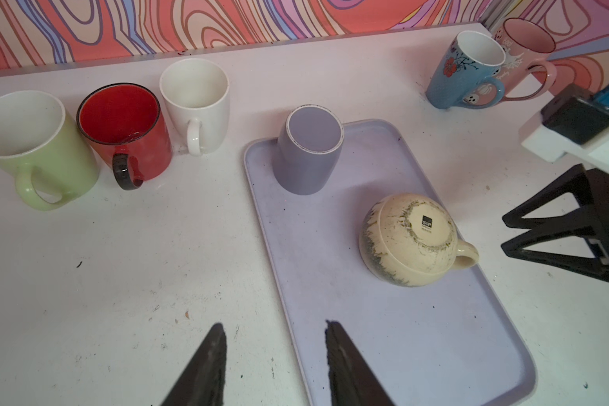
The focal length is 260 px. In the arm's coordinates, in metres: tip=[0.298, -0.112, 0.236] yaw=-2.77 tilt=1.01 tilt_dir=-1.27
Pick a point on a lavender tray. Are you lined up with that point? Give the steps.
Lavender tray: at (434, 336)
Going straight down, the gripper lands at: (247, 353)
Offset right in the image ≈ 0.223 m
Offset up in the image ≈ 0.016 m
Image right, in the arm's axes = (cos(yaw), sin(yaw)) = (cos(-2.77), sin(-2.77)) = (-0.932, -0.363)
Image up, in the arm's axes = (-sin(yaw), cos(yaw)) = (0.363, -0.932)
Move = offset right × image right + offset up × image up = 0.223 × (-0.932, -0.363) + 0.016 × (0.363, -0.932) = (-0.202, -0.096) m
New position = tip + move = (0.298, -0.112) + (-0.202, -0.096) = (0.096, -0.208) m
Length of the move = √((-0.202)² + (-0.096)²) = 0.224 m
Lined up (within 0.02 m)? 0.224 ≥ 0.02, so no
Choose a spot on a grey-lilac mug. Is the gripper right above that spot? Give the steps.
Grey-lilac mug: at (311, 135)
Going straight down, the gripper lands at: (247, 353)
Offset right in the image ≈ 0.063 m
Offset up in the image ≈ 0.214 m
Image right, in the arm's axes = (cos(yaw), sin(yaw)) = (cos(-2.77), sin(-2.77)) = (-0.932, -0.363)
Image up, in the arm's axes = (-sin(yaw), cos(yaw)) = (0.363, -0.932)
Move = offset right × image right + offset up × image up = 0.063 × (-0.932, -0.363) + 0.214 × (0.363, -0.932) = (0.019, -0.222) m
New position = tip + move = (0.298, -0.112) + (0.019, -0.222) = (0.317, -0.334) m
Length of the move = √(0.019² + (-0.222)²) = 0.223 m
Lined up (within 0.02 m)? 0.223 ≥ 0.02, so no
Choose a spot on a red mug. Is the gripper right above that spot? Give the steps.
Red mug: at (121, 119)
Going straight down, the gripper lands at: (247, 353)
Offset right in the image ≈ -0.185 m
Offset up in the image ≈ 0.255 m
Image right, in the arm's axes = (cos(yaw), sin(yaw)) = (cos(-2.77), sin(-2.77)) = (-0.932, -0.363)
Image up, in the arm's axes = (-sin(yaw), cos(yaw)) = (0.363, -0.932)
Move = offset right × image right + offset up × image up = -0.185 × (-0.932, -0.363) + 0.255 × (0.363, -0.932) = (0.265, -0.171) m
New position = tip + move = (0.298, -0.112) + (0.265, -0.171) = (0.563, -0.283) m
Length of the move = √(0.265² + (-0.171)²) = 0.315 m
Lined up (within 0.02 m)? 0.315 ≥ 0.02, so no
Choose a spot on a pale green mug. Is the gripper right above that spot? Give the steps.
Pale green mug: at (24, 133)
Going straight down, the gripper lands at: (247, 353)
Offset right in the image ≈ -0.268 m
Offset up in the image ≈ 0.203 m
Image right, in the arm's axes = (cos(yaw), sin(yaw)) = (cos(-2.77), sin(-2.77)) = (-0.932, -0.363)
Image up, in the arm's axes = (-sin(yaw), cos(yaw)) = (0.363, -0.932)
Move = offset right × image right + offset up × image up = -0.268 × (-0.932, -0.363) + 0.203 × (0.363, -0.932) = (0.323, -0.092) m
New position = tip + move = (0.298, -0.112) + (0.323, -0.092) = (0.621, -0.204) m
Length of the move = √(0.323² + (-0.092)²) = 0.336 m
Lined up (within 0.02 m)? 0.336 ≥ 0.02, so no
